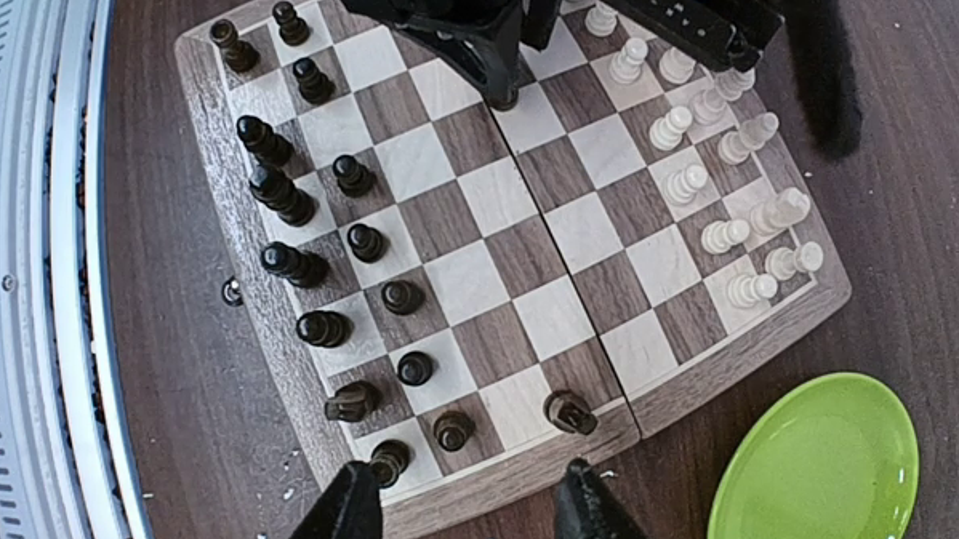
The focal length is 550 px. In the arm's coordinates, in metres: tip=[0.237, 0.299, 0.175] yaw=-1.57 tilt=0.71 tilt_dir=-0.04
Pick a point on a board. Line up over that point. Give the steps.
Board: at (525, 215)
Where the gripper would land: (457, 414)
Error right in the image: about 0.033 m
Error up in the image: about 0.088 m
Image right, in the arm's axes = (cos(yaw), sin(yaw)) = (cos(-1.57), sin(-1.57)) = (0.001, -1.000)
Image up, in the arm's axes = (-sin(yaw), cos(yaw)) = (1.000, 0.001)
Move = error right * image right + error up * image up = 0.033 * (0.001, -1.000) + 0.088 * (1.000, 0.001) = (0.088, -0.033) m
Goal = tip + move = (0.237, 0.299) + (0.088, -0.033) = (0.325, 0.266) m
Length of the move = sqrt(0.088^2 + (-0.033)^2) = 0.094 m
Lined up before the move (within 0.02 m)? 0.094 >= 0.02, so no
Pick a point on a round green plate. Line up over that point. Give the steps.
Round green plate: at (814, 501)
Where the gripper would land: (457, 414)
Error right in the image: about 0.198 m
Error up in the image: about -0.076 m
Image right, in the arm's axes = (cos(yaw), sin(yaw)) = (cos(-1.57), sin(-1.57)) = (0.001, -1.000)
Image up, in the arm's axes = (-sin(yaw), cos(yaw)) = (1.000, 0.001)
Move = error right * image right + error up * image up = 0.198 * (0.001, -1.000) + (-0.076) * (1.000, 0.001) = (-0.076, -0.198) m
Goal = tip + move = (0.237, 0.299) + (-0.076, -0.198) = (0.161, 0.101) m
Length of the move = sqrt((-0.076)^2 + (-0.198)^2) = 0.212 m
Lined up before the move (within 0.02 m)? 0.212 >= 0.02, so no
